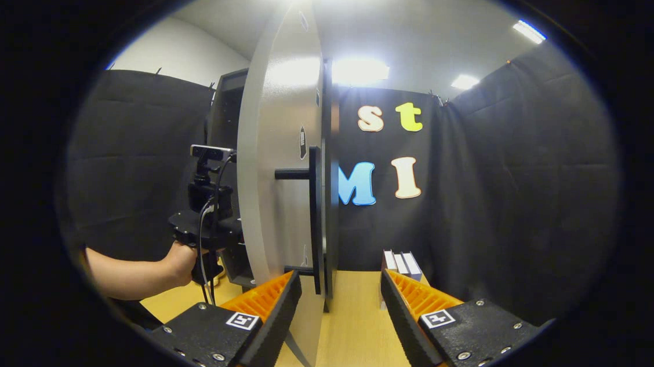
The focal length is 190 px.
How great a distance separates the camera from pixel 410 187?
40.08 inches

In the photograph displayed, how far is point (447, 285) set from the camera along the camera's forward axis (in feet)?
2.36

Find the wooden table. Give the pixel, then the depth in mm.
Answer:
[356, 325], 429 mm

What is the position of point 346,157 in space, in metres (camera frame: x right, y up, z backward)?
(0.116, 0.178, -1.107)

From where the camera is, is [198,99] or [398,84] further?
[398,84]

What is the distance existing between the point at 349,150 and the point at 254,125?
1.04 meters

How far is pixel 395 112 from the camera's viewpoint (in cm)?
122.9

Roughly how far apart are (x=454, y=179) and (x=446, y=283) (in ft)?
2.31

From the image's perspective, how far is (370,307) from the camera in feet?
1.69

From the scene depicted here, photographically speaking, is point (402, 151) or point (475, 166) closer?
point (475, 166)

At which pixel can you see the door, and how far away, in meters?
[273,184], 0.152 meters

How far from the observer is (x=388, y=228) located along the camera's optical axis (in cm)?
95.9

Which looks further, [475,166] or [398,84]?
[398,84]

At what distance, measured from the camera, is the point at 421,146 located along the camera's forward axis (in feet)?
3.60

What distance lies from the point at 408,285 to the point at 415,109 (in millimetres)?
1501

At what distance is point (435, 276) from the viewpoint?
80.9 centimetres

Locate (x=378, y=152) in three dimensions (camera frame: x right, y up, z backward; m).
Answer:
(0.322, 0.222, -1.111)

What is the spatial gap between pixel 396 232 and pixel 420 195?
11.42 inches

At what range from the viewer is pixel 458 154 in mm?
957
